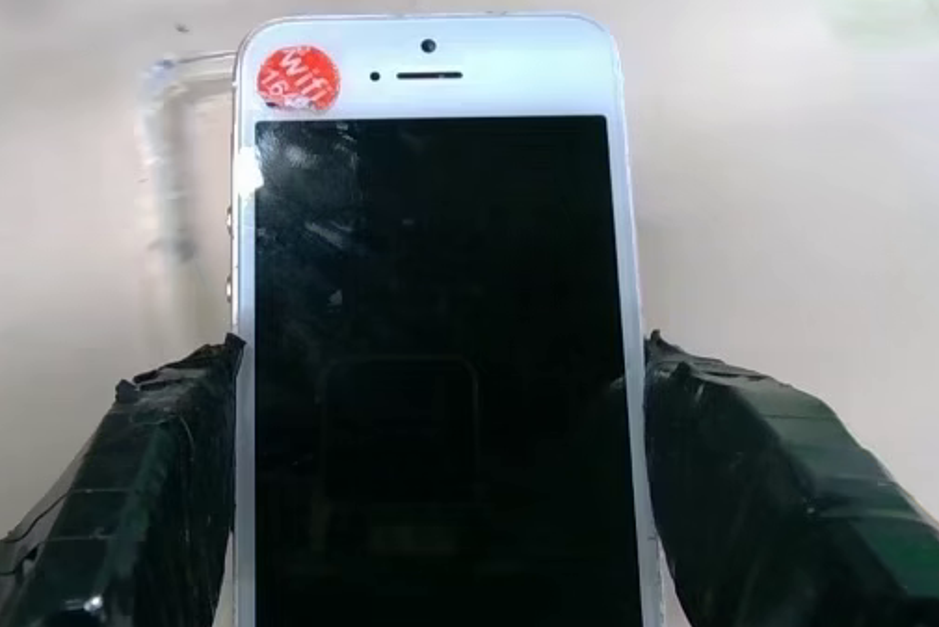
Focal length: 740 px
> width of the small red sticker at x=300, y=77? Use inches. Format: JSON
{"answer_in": 0.5}
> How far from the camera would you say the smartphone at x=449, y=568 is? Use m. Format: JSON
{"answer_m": 0.092}
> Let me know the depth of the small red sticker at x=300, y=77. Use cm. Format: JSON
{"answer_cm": 10.7}
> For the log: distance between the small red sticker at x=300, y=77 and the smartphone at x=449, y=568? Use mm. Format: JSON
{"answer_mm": 71}
